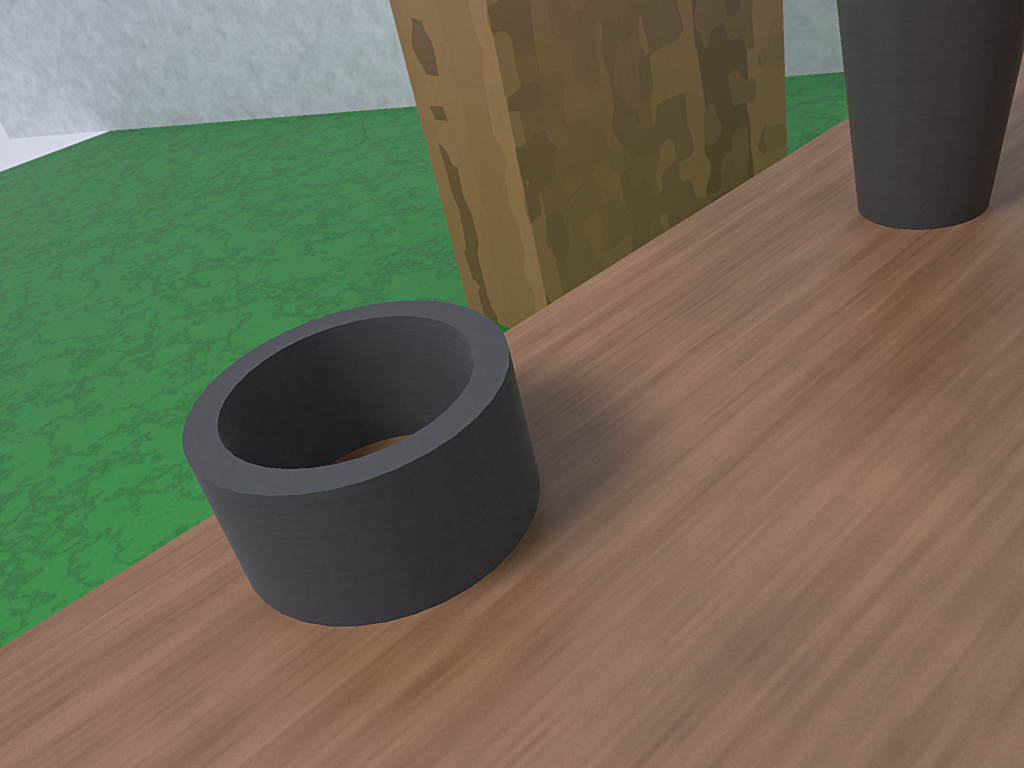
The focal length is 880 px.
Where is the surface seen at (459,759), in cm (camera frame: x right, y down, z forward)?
(-1.2, 8.6, 20.1)

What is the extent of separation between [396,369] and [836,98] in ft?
8.589

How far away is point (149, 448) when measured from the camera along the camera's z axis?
172.6 cm

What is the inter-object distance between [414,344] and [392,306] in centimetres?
1.5

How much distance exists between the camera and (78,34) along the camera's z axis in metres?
3.893

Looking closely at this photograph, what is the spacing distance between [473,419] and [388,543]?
38 millimetres

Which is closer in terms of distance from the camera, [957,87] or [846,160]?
[957,87]

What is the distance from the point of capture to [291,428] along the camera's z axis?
0.954 ft

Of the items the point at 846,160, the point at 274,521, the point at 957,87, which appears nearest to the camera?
the point at 274,521

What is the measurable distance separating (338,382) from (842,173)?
0.269 m

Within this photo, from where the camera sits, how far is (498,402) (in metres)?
0.236

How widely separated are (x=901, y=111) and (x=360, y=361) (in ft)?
0.733

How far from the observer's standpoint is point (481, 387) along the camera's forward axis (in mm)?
239

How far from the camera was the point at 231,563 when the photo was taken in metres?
0.273

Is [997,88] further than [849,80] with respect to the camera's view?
No

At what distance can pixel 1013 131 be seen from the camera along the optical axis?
0.421 metres

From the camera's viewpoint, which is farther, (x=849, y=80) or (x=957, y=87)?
(x=849, y=80)

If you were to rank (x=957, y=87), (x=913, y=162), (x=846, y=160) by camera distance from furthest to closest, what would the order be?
1. (x=846, y=160)
2. (x=913, y=162)
3. (x=957, y=87)

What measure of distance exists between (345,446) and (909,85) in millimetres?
245

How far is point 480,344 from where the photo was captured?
258 millimetres

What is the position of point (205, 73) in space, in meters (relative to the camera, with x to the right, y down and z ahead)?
(-1.301, -1.318, 3.742)

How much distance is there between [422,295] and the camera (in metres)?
2.045

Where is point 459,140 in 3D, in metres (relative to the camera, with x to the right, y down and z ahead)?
(-0.097, -0.449, 1.627)
